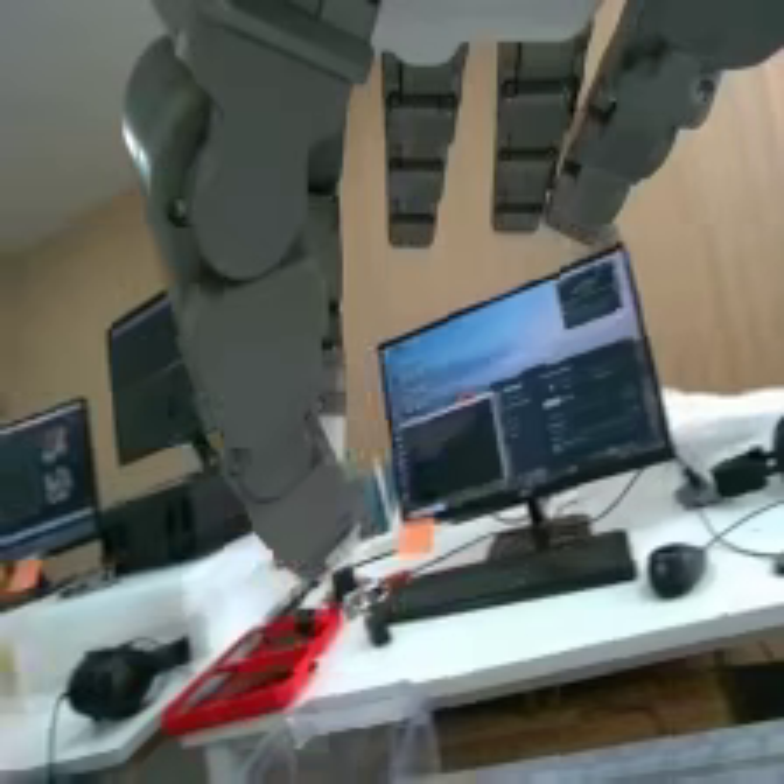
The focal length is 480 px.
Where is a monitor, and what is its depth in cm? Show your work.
Location: (551, 386)
Edge pixels: (393, 426), (648, 351)
Span in pixels = sqrt((648 - 393)**2 + (426 - 351)**2) = 266 px
True span ~ 52.7 cm
Distance = focal length * true span / span in pixels = 480 * 52.7 / 266 = 95.1 cm
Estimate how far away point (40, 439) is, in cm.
142.5
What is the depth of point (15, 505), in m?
1.419
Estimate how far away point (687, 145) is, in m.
2.267
